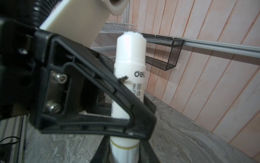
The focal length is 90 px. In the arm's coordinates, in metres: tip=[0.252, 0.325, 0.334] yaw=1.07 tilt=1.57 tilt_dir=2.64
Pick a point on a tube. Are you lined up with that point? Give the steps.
Tube: at (130, 56)
Going straight down, the gripper lands at: (122, 131)
Error right in the image ~ 0.003 m
Error up in the image ~ 0.003 m
Image right, in the arm's axes = (cos(yaw), sin(yaw)) = (cos(1.07), sin(1.07)) = (0.480, 0.877)
Image up, in the arm's axes = (-sin(yaw), cos(yaw)) = (-0.877, 0.480)
Move = error right * image right + error up * image up = 0.003 * (0.480, 0.877) + 0.003 * (-0.877, 0.480) = (-0.001, 0.004) m
Goal = tip + move = (0.252, 0.325) + (-0.001, 0.004) = (0.251, 0.329) m
Length of the move = sqrt((-0.001)**2 + 0.004**2) = 0.004 m
Lined up (within 0.02 m)? 0.004 < 0.02, so yes
